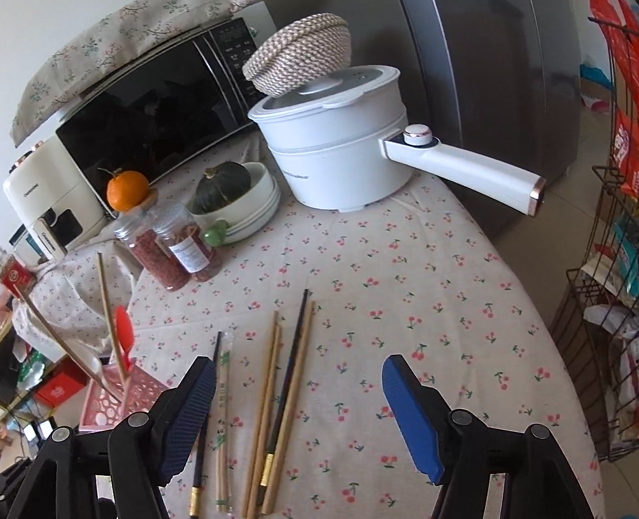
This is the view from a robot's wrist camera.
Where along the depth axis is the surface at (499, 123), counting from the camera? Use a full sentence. Seen from the camera, the surface at (499, 123) lies at a depth of 46.4 centimetres.
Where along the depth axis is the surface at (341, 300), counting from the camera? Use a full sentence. Seen from the camera, the surface at (341, 300) lies at a depth of 33.2 centimetres.
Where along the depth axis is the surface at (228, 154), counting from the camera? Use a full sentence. Seen from the camera, the surface at (228, 154) lies at a depth of 62.1 centimetres.
